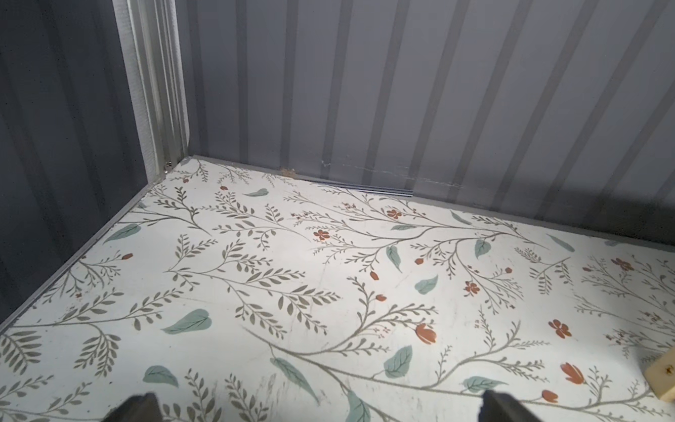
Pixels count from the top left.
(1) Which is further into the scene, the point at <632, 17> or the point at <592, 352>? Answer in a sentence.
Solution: Between the point at <632, 17> and the point at <592, 352>, the greater distance from the camera belongs to the point at <632, 17>.
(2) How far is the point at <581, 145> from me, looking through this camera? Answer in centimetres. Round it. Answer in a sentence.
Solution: The point at <581, 145> lies at roughly 41 cm from the camera.
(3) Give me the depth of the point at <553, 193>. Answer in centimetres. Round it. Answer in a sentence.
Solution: From the lens, the point at <553, 193> is about 44 cm away.
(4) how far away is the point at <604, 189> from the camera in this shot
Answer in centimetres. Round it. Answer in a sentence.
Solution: In this image, the depth of the point at <604, 189> is roughly 43 cm.
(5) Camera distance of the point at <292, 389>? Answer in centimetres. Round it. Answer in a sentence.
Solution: In this image, the depth of the point at <292, 389> is roughly 21 cm.
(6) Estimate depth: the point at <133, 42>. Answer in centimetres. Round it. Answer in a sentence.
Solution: In camera coordinates, the point at <133, 42> has a depth of 34 cm.
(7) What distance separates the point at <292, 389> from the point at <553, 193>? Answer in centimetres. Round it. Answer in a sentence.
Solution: The actual distance between the point at <292, 389> and the point at <553, 193> is close to 39 cm.
